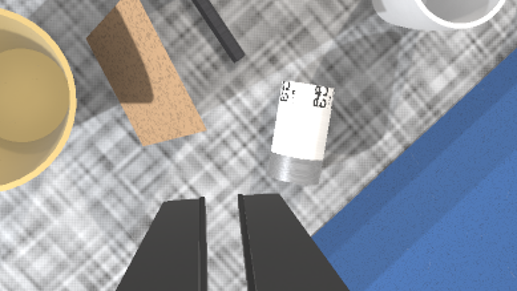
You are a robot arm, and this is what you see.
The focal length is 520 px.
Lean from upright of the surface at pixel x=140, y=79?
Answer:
about 25 degrees
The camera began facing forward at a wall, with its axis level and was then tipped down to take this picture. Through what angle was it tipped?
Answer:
about 78 degrees
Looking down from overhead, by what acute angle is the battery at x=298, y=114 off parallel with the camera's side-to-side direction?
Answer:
about 80 degrees
